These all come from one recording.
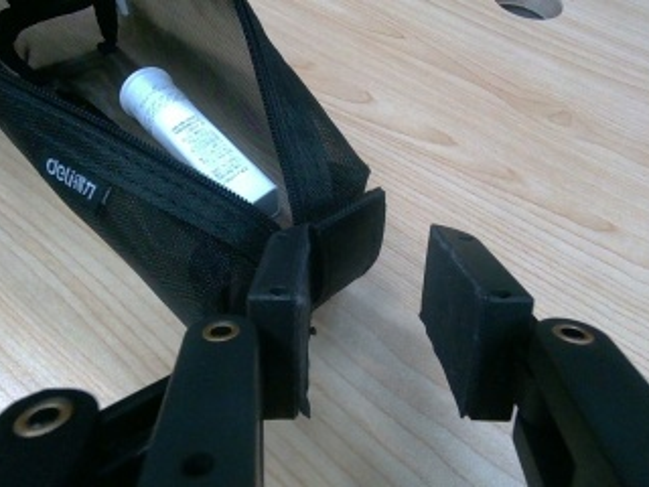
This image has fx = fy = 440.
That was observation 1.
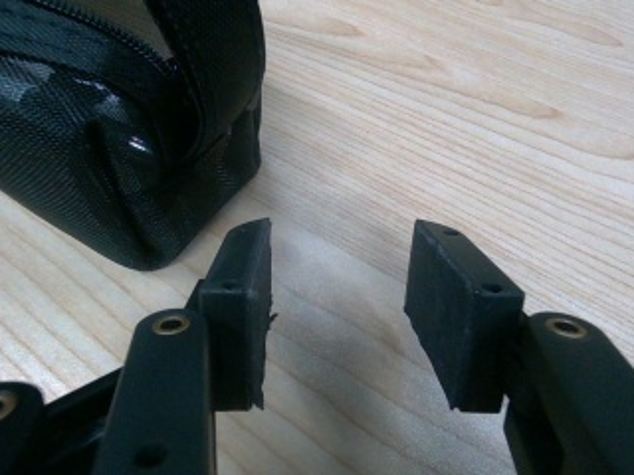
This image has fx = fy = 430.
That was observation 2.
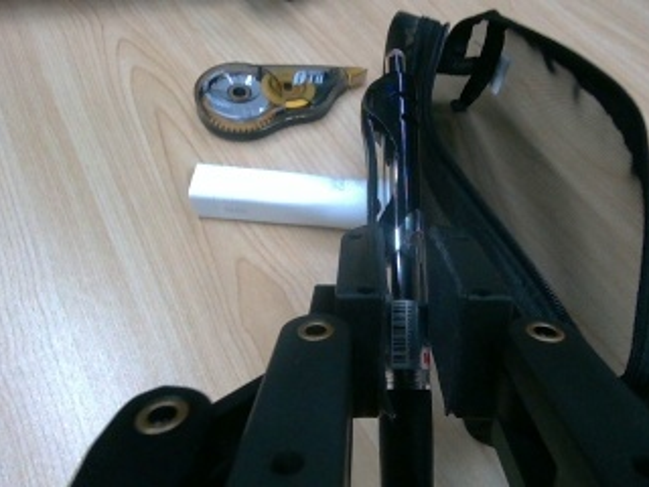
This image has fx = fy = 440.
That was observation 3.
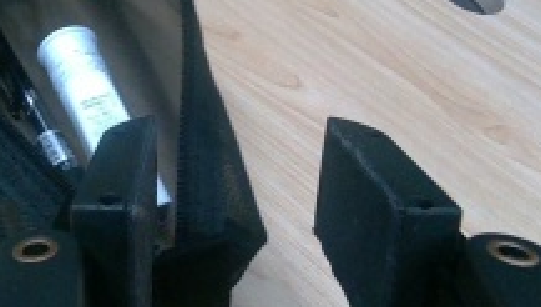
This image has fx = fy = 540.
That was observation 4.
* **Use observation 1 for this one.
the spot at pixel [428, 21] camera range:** 285 millimeters.
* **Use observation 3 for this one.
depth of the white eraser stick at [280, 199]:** 204 millimeters.
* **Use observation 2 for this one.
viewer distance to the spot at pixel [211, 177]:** 98 millimeters.
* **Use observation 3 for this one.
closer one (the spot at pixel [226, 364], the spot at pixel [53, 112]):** The spot at pixel [226, 364].
